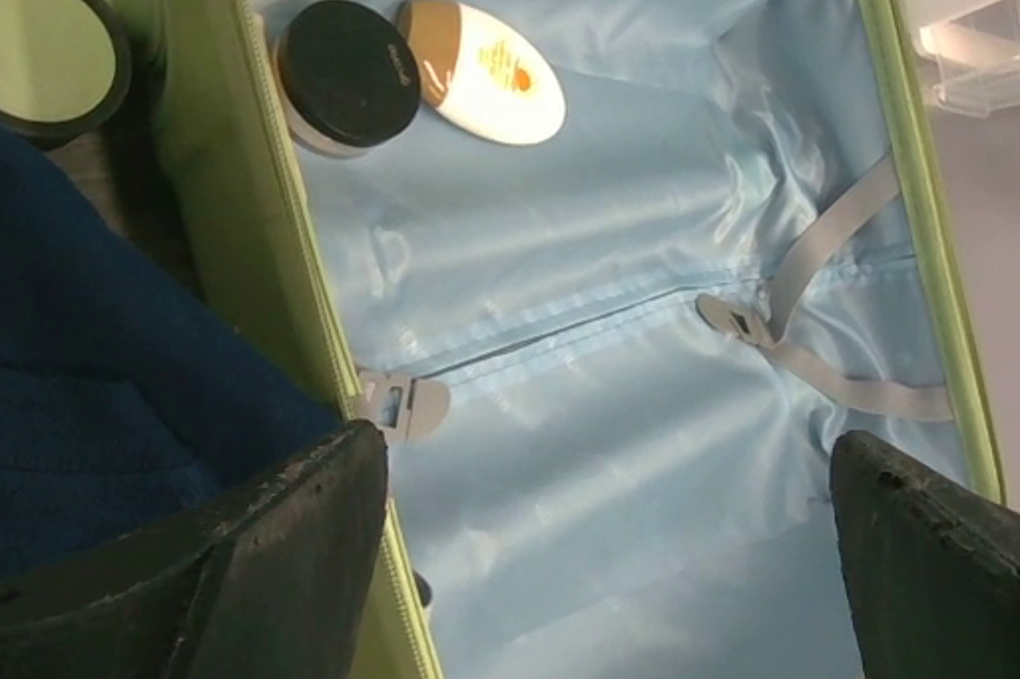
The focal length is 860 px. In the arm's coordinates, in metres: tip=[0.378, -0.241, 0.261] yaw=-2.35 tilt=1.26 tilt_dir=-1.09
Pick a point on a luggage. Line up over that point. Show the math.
Luggage: pixel (658, 289)
Spot straight below the gripper: (158, 502)
Offset right in the image ≈ 0.250 m
Offset up in the image ≈ 0.135 m
Image right, in the arm's axes = (cos(yaw), sin(yaw)) = (cos(-2.35), sin(-2.35)) = (-0.703, -0.711)
Image up, in the arm's axes = (-sin(yaw), cos(yaw)) = (0.711, -0.703)
Move = offset right × image right + offset up × image up = 0.250 × (-0.703, -0.711) + 0.135 × (0.711, -0.703) = (-0.080, -0.273) m
New position = tip + move = (0.378, -0.241) + (-0.080, -0.273) = (0.298, -0.514) m
Distance to move = √((-0.080)² + (-0.273)²) = 0.284 m
Lined up before moving (within 0.02 m)? 0.284 ≥ 0.02, so no
